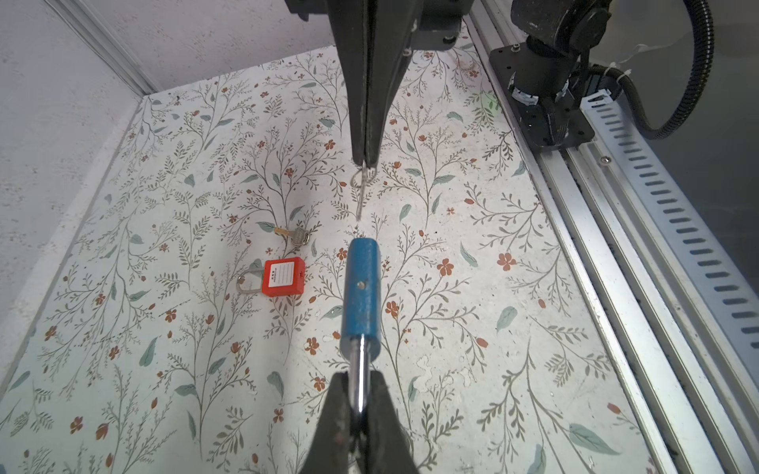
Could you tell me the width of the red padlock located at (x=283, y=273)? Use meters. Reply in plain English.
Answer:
The red padlock located at (x=283, y=273) measures 0.041 meters across.
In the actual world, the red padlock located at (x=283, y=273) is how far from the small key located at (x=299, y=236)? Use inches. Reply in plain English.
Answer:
The small key located at (x=299, y=236) lies at a distance from the red padlock located at (x=283, y=273) of about 2.3 inches.
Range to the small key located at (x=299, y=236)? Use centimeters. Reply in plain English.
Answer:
The estimated depth of the small key located at (x=299, y=236) from the camera is 35.4 centimeters.
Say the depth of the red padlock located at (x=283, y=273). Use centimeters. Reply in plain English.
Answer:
The red padlock located at (x=283, y=273) lies at roughly 31.5 centimeters from the camera.
